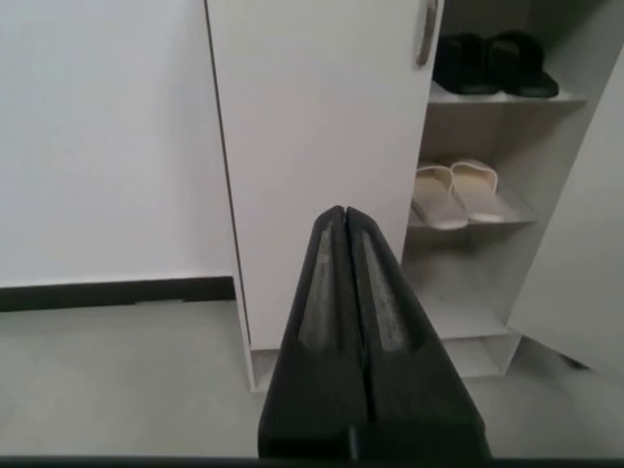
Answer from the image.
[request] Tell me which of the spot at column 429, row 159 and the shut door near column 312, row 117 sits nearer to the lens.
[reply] shut door near column 312, row 117
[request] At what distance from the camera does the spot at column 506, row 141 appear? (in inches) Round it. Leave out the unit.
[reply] 28
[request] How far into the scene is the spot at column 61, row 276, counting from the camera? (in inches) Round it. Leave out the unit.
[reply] 34
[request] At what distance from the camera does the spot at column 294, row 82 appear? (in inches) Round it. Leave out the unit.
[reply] 17
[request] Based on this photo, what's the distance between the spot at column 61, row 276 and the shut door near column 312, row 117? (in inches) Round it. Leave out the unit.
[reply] 27
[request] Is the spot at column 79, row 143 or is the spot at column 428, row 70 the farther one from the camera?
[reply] spot at column 79, row 143
